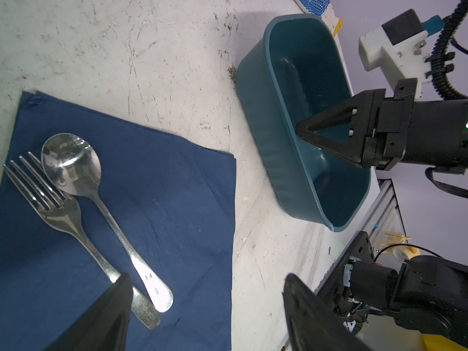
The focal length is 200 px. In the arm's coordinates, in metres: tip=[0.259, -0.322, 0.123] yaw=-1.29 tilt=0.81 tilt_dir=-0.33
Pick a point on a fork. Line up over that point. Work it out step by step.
Fork: at (58, 210)
Going straight down, the gripper lands at: (150, 250)
Gap right in the image ≈ -0.070 m
Gap up in the image ≈ 0.035 m
Image right, in the arm's axes = (cos(yaw), sin(yaw)) = (cos(-1.29), sin(-1.29)) = (0.277, -0.961)
Image up, in the arm's axes = (-sin(yaw), cos(yaw)) = (0.961, 0.277)
Move = gap right × image right + gap up × image up = -0.070 × (0.277, -0.961) + 0.035 × (0.961, 0.277) = (0.014, 0.077) m
Goal = tip + move = (0.259, -0.322) + (0.014, 0.077) = (0.273, -0.245) m
Distance to move = √(0.014² + 0.077²) = 0.078 m
Already lined up (within 0.02 m)? 0.078 ≥ 0.02, so no
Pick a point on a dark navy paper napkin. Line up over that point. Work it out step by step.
Dark navy paper napkin: at (167, 183)
Going straight down, the gripper lands at: (150, 250)
Gap right in the image ≈ 0.013 m
Gap up in the image ≈ 0.058 m
Image right, in the arm's axes = (cos(yaw), sin(yaw)) = (cos(-1.29), sin(-1.29)) = (0.277, -0.961)
Image up, in the arm's axes = (-sin(yaw), cos(yaw)) = (0.961, 0.277)
Move = gap right × image right + gap up × image up = 0.013 × (0.277, -0.961) + 0.058 × (0.961, 0.277) = (0.059, 0.004) m
Goal = tip + move = (0.259, -0.322) + (0.059, 0.004) = (0.318, -0.318) m
Distance to move = √(0.059² + 0.004²) = 0.059 m
Already lined up (within 0.02 m)? 0.059 ≥ 0.02, so no
